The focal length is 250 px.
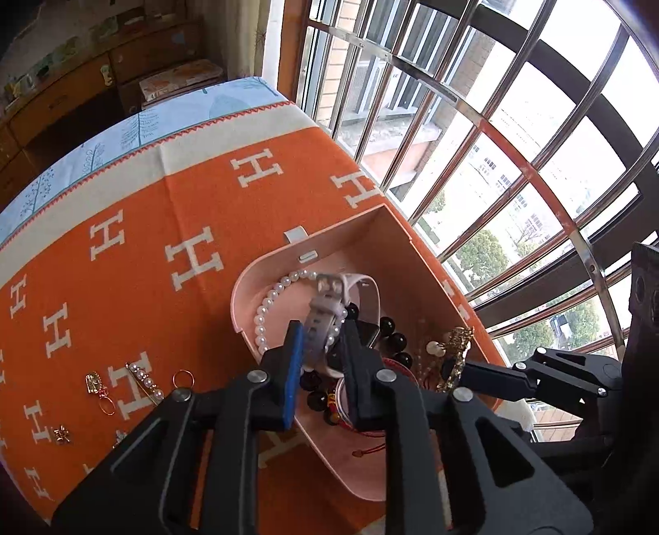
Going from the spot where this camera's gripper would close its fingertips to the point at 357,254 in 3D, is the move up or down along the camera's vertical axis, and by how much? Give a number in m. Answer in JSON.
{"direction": "up", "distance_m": 0.038}

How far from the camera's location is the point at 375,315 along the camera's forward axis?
17.4 cm

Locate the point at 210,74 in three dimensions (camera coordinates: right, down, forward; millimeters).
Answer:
(-327, -534, 537)

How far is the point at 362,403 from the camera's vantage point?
0.224 ft

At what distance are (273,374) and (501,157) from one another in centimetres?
46.0

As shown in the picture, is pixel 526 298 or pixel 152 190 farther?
pixel 526 298

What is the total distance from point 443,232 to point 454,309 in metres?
0.44

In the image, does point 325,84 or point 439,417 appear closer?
point 439,417

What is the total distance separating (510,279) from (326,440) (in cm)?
50.6

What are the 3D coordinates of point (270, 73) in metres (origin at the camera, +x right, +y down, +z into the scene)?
(-0.128, -0.454, 0.490)

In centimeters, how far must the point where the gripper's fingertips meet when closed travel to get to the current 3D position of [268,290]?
6.8

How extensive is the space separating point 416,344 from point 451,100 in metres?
0.42

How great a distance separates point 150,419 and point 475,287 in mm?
625

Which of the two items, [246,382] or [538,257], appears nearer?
[246,382]

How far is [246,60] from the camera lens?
0.43 m

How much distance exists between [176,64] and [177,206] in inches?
33.87

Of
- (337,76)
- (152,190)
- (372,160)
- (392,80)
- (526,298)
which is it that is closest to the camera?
(152,190)

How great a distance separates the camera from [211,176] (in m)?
0.23

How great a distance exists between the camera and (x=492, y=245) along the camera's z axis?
434mm

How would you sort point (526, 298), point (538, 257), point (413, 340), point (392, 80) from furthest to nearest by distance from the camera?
1. point (392, 80)
2. point (526, 298)
3. point (538, 257)
4. point (413, 340)

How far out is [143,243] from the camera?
18.8 cm

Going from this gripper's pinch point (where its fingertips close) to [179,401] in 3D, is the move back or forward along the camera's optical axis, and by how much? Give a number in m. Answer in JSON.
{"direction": "back", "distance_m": 0.069}

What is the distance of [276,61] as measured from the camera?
0.48 m

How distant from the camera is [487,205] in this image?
0.40 m

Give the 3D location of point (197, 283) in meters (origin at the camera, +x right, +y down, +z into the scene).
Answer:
(-0.099, 0.020, 0.183)

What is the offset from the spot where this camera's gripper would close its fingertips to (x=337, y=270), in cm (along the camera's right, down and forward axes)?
(1.3, -2.5, 7.6)

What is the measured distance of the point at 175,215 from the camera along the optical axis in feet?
0.68
